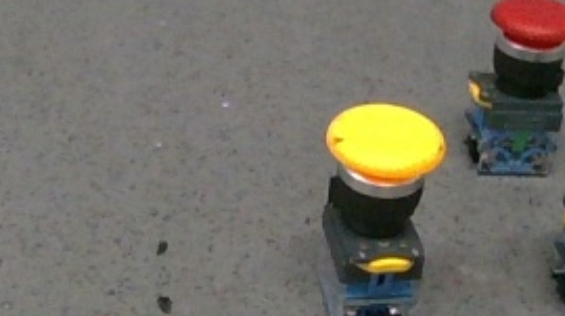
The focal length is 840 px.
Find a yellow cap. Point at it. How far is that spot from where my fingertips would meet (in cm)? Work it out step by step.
Where the fingertips would meet: pixel (267, 266), depth ≈ 10.2 cm
Yellow cap: pixel (377, 141), depth ≈ 27.0 cm
Forward = object depth - fingertip depth = 27.0 - 10.2 = 16.8 cm
Right of the fingertips ≈ 5.1 cm
Down from the fingertips ≈ -0.5 cm
Straight-line distance = √(forward² + right² + down²) = √(16.8² + 5.1² + (-0.5)²) = 17.6 cm
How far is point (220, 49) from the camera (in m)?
0.489
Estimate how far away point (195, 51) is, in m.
0.489
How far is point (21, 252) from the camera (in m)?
0.333
